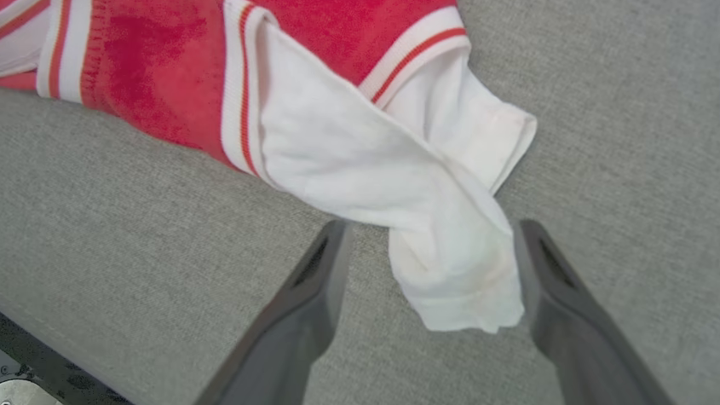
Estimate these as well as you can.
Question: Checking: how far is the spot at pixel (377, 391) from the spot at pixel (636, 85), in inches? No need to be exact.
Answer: 6 in

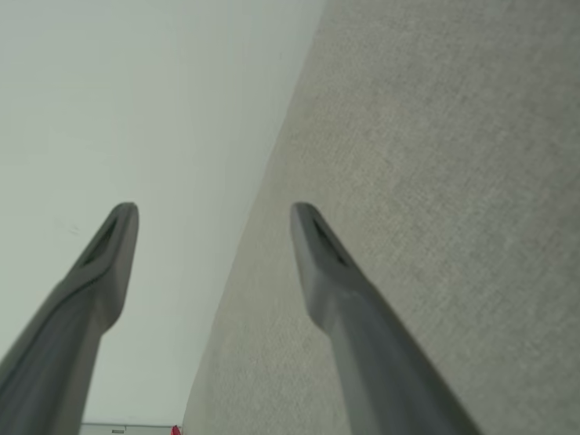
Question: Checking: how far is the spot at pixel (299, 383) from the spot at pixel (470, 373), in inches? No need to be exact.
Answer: 6 in

